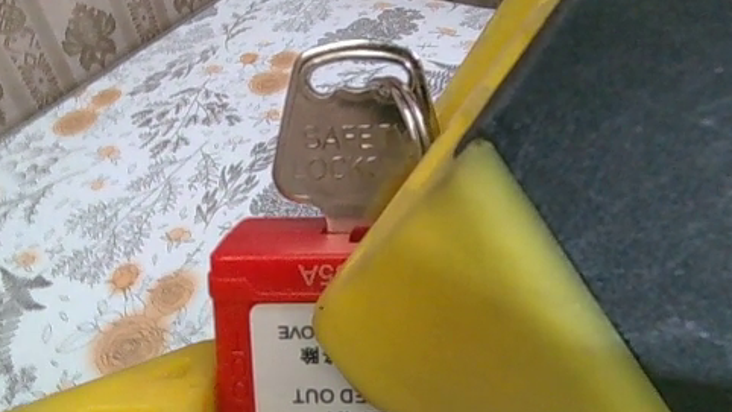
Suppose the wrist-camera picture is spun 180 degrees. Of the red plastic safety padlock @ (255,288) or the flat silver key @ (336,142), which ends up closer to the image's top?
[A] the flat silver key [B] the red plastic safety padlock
[B]
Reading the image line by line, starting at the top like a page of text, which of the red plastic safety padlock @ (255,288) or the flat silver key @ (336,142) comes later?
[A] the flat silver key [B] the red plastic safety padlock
[B]
